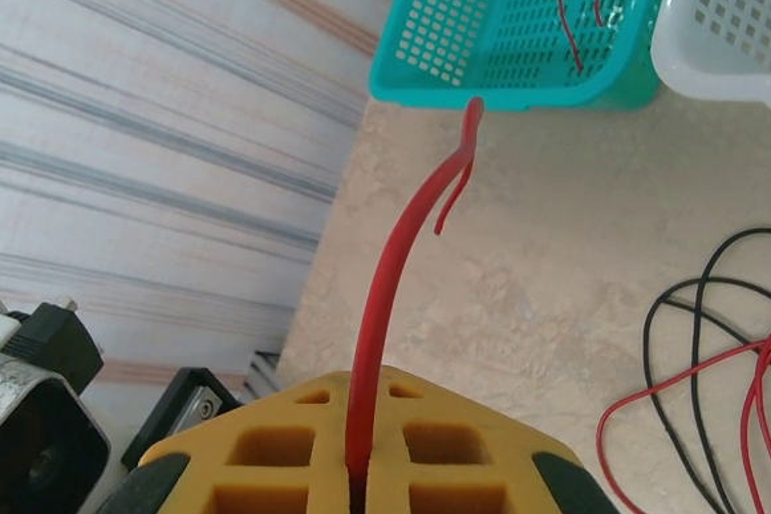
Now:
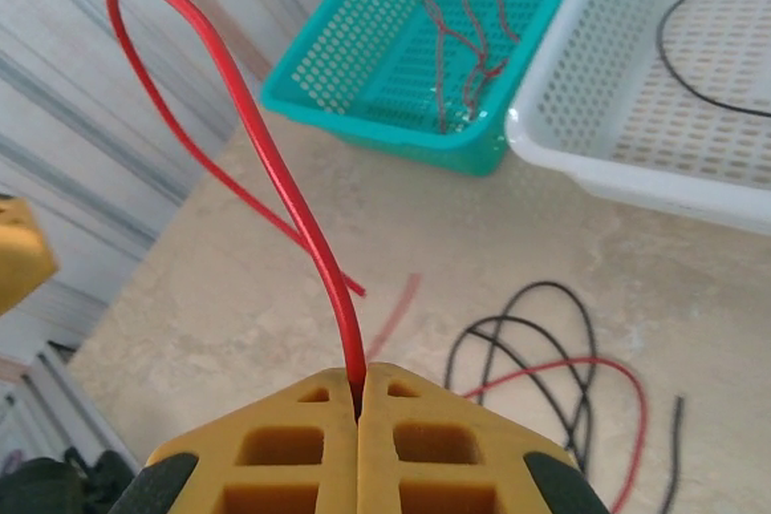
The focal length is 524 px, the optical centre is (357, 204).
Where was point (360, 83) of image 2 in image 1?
[472, 34]
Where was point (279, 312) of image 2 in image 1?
[445, 302]
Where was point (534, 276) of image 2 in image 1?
[737, 222]
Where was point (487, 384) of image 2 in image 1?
[700, 362]
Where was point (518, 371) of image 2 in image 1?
[737, 345]
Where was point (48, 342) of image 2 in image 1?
[255, 352]
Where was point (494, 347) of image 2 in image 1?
[699, 317]
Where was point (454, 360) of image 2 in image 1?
[650, 336]
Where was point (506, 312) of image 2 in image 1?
[707, 272]
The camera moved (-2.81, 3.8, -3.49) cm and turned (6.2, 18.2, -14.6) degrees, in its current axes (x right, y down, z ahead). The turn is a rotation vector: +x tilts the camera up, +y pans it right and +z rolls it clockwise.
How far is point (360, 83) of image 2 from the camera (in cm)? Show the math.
In image 1: (472, 34)
Lens distortion: small
With the camera's turn undone = (472, 34) rotated by (-6.2, -18.2, 14.6) degrees = (334, 110)
Disparity in y = 110 - 83 = 27 px
Pixels from centre = 110 - 204 = -94 px
Depth = (focal length × move down - pixels from centre × move ahead) / disparity = (524 × 3.8 - (-94) × (-3.49)) / 27 = (1991.2 - 328.06) / 27 = 1663.14 / 27 = 61.6 cm
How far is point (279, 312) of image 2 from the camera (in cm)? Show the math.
In image 1: (445, 302)
Lens distortion: small
With the camera's turn undone = (445, 302) rotated by (-6.2, -18.2, 14.6) degrees = (243, 361)
Disparity in y = 361 - 312 = 49 px
Pixels from centre = 361 - 204 = 157 px
Depth = (focal length × move down - pixels from centre × move ahead) / disparity = (524 × 3.8 - 157 × (-3.49)) / 49 = (1991.2 - (-547.93)) / 49 = 2539.13 / 49 = 51.8 cm
